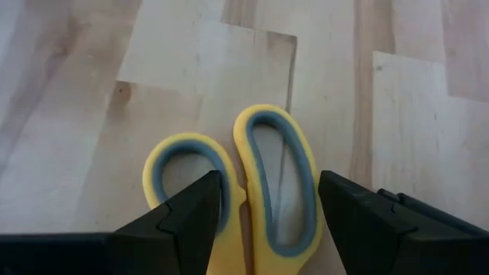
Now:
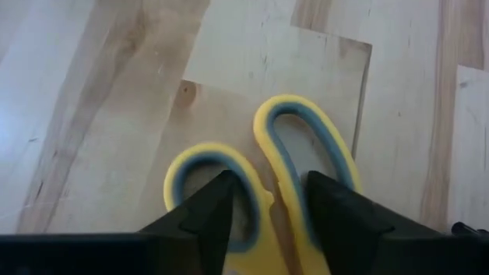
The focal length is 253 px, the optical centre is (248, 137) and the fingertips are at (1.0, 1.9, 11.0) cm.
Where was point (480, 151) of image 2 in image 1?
[396, 125]
